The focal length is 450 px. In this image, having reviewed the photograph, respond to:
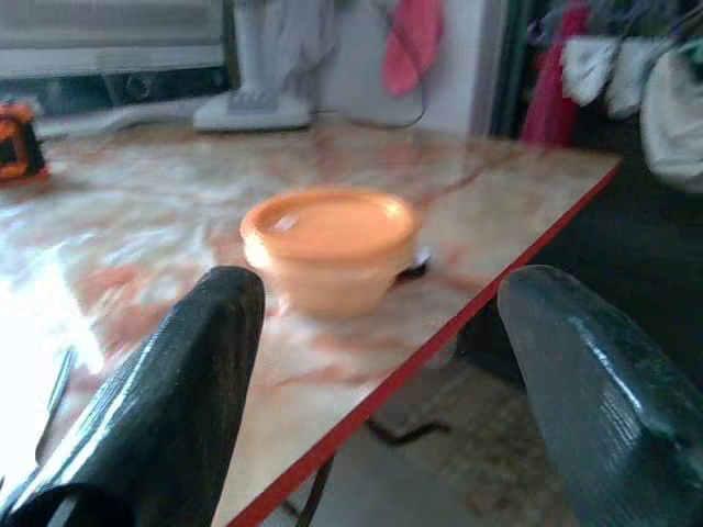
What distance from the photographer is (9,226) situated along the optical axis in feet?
1.438

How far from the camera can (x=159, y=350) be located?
0.218 feet

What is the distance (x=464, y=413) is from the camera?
3.497 ft

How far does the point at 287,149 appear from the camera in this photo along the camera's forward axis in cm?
73.9

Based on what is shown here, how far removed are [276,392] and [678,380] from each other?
21.5 cm

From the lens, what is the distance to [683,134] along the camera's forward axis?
0.614 metres

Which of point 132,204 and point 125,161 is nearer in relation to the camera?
point 132,204

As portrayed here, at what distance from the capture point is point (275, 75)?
0.980 m

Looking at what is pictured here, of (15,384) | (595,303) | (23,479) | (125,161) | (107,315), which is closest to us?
(595,303)

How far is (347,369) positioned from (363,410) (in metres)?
0.029

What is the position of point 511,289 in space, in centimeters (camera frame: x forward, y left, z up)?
(10.0, -3.5, -0.5)

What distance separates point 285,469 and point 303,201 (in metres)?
0.209

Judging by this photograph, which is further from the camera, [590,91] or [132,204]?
[590,91]

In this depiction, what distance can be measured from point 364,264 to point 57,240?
0.312m

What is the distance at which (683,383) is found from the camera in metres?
0.062

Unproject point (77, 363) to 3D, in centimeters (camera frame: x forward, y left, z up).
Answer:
(26.3, 16.5, -5.8)

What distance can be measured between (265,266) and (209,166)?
384mm

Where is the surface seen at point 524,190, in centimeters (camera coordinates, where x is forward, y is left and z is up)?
(56.2, -21.4, 9.6)

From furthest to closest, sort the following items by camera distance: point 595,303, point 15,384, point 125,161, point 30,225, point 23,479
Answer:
point 125,161 > point 30,225 > point 15,384 > point 23,479 > point 595,303

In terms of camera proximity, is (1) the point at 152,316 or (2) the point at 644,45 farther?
(2) the point at 644,45

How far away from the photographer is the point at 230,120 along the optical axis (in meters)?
0.821

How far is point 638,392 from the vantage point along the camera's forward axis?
0.060 meters

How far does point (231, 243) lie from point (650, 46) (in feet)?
2.387
